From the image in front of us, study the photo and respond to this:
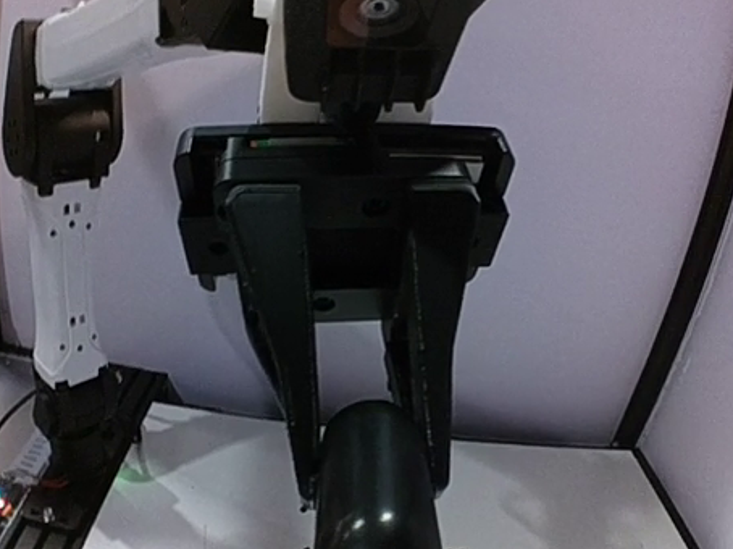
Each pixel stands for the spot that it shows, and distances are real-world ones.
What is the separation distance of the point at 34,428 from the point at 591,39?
0.837 metres

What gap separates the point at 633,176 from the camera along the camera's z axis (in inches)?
25.75

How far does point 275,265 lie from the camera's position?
13.7 centimetres

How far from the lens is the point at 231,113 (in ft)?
2.039

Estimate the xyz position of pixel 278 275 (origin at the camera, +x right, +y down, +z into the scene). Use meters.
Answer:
(-0.022, 0.000, 0.136)

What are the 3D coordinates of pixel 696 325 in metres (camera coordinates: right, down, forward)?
(0.475, 0.069, 0.696)

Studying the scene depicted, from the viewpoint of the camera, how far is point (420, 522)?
0.091 m

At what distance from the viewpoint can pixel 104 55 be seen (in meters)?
0.304

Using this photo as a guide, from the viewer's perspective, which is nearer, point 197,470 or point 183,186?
point 183,186

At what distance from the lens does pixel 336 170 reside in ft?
0.491

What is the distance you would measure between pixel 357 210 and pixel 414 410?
0.058 metres

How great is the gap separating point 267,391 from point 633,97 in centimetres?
63.1

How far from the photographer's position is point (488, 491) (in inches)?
25.35

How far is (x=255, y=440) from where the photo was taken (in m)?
0.673

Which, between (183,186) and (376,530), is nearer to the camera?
(376,530)

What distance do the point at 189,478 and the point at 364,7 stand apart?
60.1 cm

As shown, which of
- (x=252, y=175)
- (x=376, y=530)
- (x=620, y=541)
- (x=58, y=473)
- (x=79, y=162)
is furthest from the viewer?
(x=620, y=541)

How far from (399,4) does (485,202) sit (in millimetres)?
90

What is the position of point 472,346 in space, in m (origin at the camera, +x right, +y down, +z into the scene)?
(0.143, 0.097, 0.737)

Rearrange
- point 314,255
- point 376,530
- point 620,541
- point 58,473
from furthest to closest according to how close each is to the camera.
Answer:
point 620,541, point 58,473, point 314,255, point 376,530

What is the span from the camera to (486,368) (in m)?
0.751

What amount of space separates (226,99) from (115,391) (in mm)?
352

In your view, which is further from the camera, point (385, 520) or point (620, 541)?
point (620, 541)
